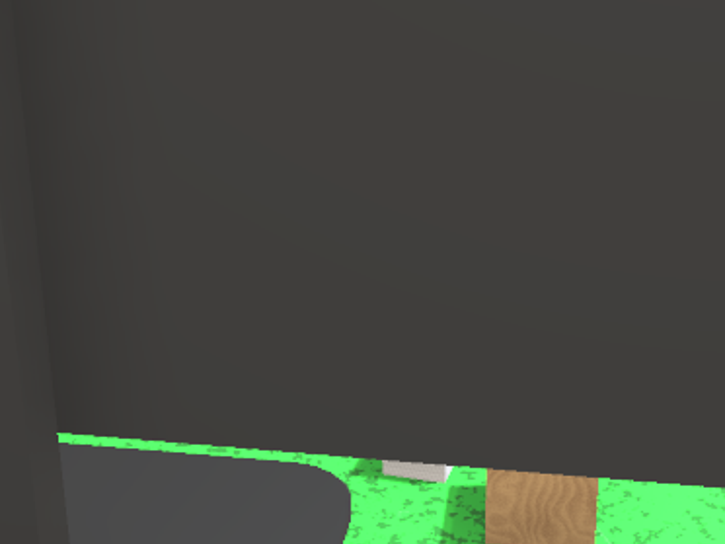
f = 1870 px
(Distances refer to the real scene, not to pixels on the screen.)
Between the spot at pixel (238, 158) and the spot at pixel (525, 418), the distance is 12.0 centimeters.
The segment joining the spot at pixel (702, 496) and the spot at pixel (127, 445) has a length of 22.5 centimeters.
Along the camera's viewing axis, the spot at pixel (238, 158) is 55.9 centimeters out.
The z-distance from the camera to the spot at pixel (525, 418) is 58.2 centimeters.
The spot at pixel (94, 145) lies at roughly 56.6 centimeters from the camera.
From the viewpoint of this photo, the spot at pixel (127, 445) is 74.2 centimeters away.
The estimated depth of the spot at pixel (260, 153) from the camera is 55.7 centimeters.
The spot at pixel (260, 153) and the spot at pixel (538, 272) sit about 9.0 centimeters from each other.
